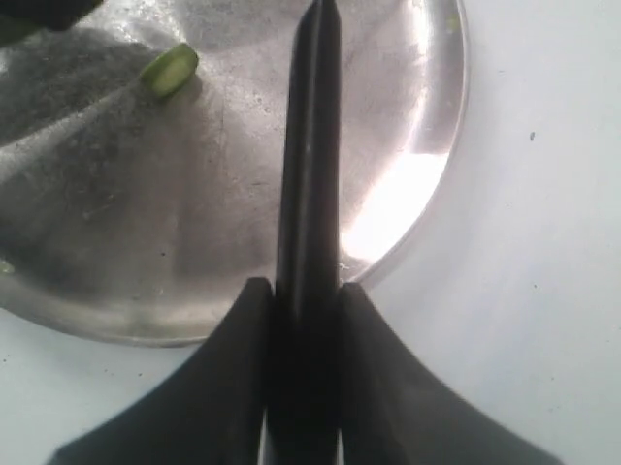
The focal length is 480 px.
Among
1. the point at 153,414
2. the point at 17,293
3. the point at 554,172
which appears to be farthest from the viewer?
the point at 554,172

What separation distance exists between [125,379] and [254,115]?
125 mm

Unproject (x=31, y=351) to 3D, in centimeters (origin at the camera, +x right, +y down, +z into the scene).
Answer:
(-11.2, 5.6, 19.5)

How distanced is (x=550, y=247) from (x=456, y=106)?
83 millimetres

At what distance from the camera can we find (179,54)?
201 mm

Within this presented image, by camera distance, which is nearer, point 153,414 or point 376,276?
point 153,414

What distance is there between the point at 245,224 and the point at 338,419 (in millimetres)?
119

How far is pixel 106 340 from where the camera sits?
7.72 inches

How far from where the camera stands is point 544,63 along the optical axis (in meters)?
0.25

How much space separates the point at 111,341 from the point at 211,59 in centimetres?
13.0

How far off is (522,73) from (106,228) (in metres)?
0.21

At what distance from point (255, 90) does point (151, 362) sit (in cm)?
12.7

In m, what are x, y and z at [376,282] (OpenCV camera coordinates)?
(0.031, 0.032, 0.219)

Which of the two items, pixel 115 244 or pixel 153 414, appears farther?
pixel 115 244

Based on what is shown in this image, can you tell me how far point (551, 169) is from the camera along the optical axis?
0.792 feet

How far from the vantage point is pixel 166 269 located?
0.20 meters

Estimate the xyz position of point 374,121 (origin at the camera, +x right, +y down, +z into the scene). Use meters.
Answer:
(0.031, -0.043, 0.226)

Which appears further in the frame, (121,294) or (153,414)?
(121,294)

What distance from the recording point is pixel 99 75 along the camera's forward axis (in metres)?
0.21

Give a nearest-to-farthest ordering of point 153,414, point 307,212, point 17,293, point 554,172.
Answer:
point 153,414 → point 307,212 → point 17,293 → point 554,172

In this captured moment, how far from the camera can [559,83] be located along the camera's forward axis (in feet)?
0.82

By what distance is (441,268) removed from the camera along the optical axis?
0.735ft

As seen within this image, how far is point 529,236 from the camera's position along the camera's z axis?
0.23 m
